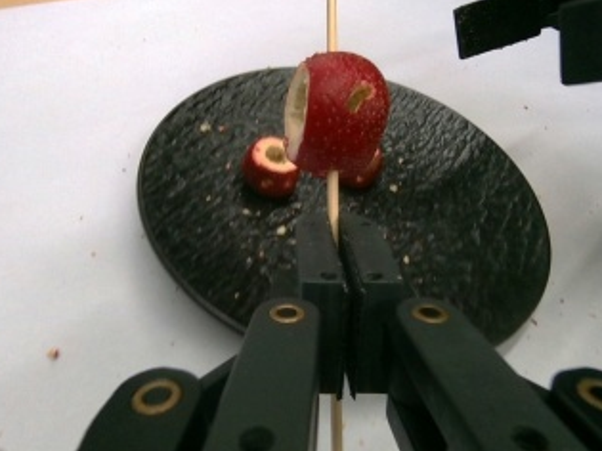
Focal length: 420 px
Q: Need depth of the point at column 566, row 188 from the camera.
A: Depth: 10.9 in.
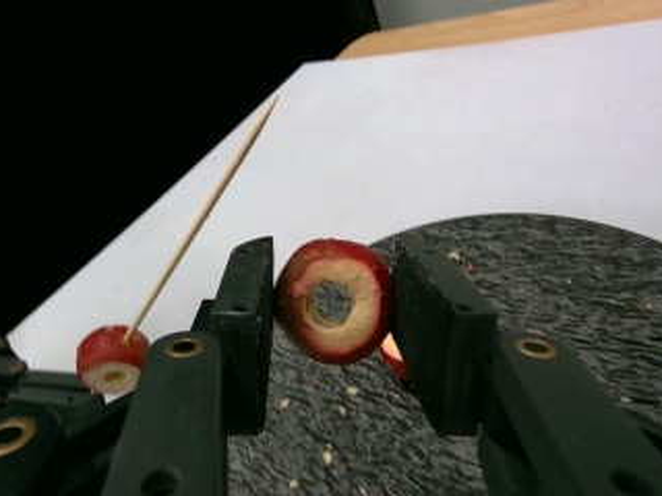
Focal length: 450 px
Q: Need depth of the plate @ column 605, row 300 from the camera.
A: Depth: 6.7 in.
